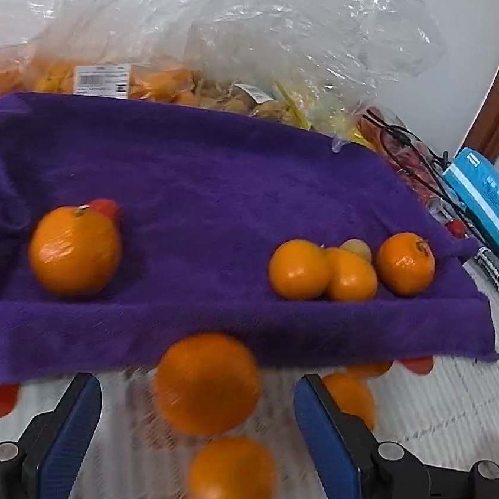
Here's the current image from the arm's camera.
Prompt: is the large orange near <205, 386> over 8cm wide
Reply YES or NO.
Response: NO

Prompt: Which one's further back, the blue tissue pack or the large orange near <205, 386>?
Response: blue tissue pack

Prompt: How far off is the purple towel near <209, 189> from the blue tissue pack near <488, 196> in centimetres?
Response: 35.0

